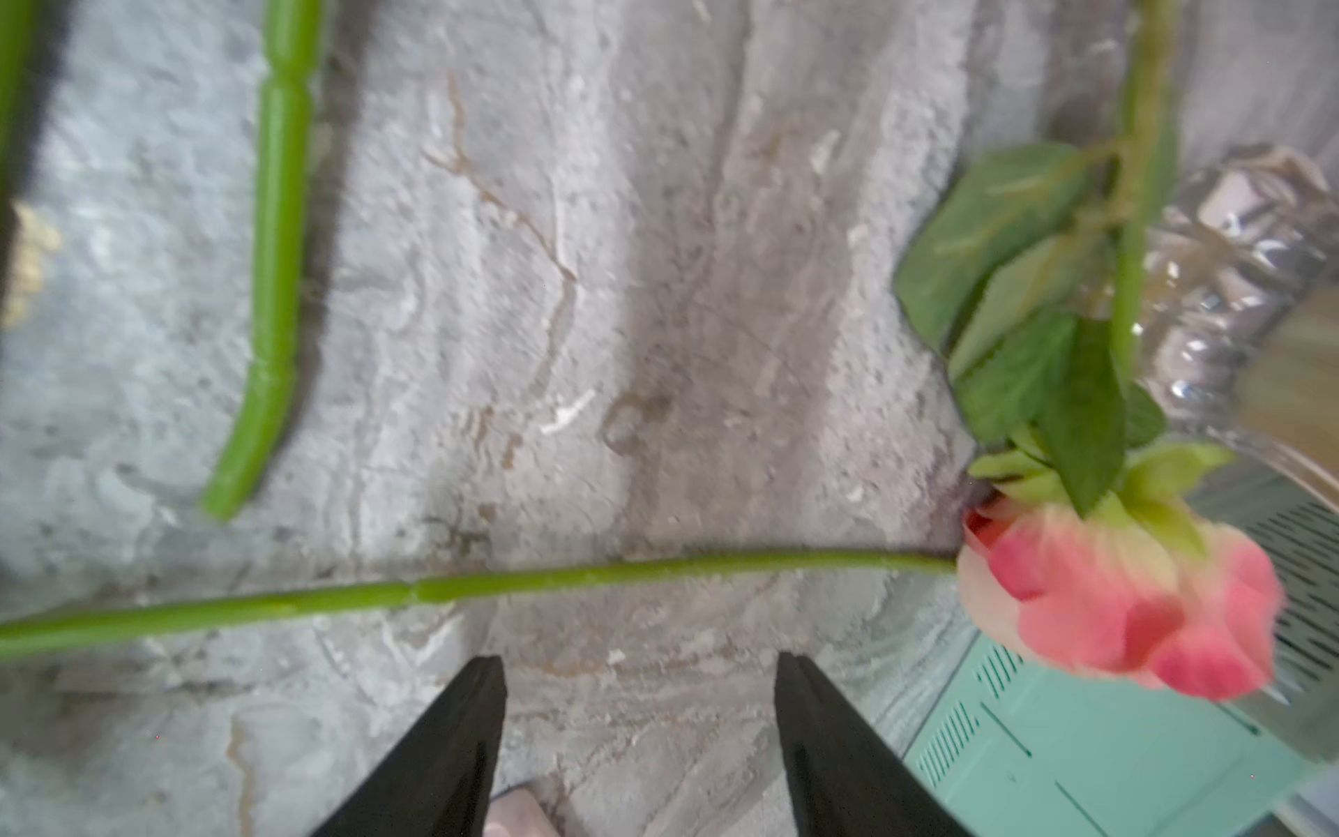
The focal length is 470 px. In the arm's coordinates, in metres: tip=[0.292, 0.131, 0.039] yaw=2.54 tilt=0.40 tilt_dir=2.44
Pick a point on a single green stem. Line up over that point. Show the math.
Single green stem: pixel (508, 584)
Going straight down, the gripper lands at: (600, 568)
Gap right in the picture ≈ -0.023 m
Gap up in the picture ≈ 0.003 m
Picture right, in the arm's axes = (cos(yaw), sin(yaw)) = (cos(2.54), sin(2.54)) = (-0.824, 0.566)
Picture up, in the arm's axes = (-sin(yaw), cos(yaw)) = (-0.566, -0.824)
Move = gap right × picture right + gap up × picture up = -0.023 × (-0.824, 0.566) + 0.003 × (-0.566, -0.824) = (0.017, -0.015) m
New position = tip + move = (0.292, 0.131) + (0.017, -0.015) = (0.309, 0.116) m
Length of the move = √(0.017² + (-0.015)²) = 0.023 m
Lined up to begin with (within 0.02 m)? 0.023 ≥ 0.02, so no
